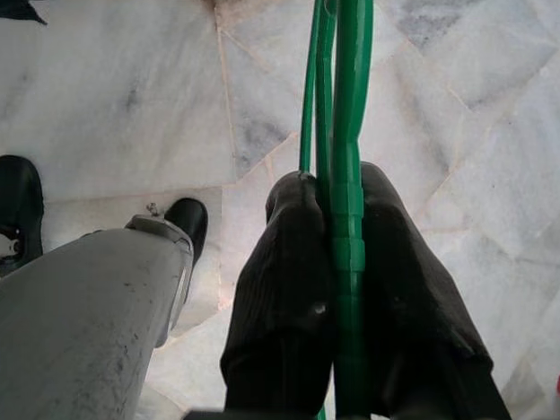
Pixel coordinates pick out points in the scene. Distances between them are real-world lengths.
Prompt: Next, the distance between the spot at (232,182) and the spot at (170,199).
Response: approx. 10.9 centimetres

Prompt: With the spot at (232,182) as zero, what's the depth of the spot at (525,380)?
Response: approx. 18.4 centimetres

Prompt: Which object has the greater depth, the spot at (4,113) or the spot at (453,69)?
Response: the spot at (453,69)

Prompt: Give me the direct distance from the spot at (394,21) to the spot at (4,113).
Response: approx. 67.7 centimetres

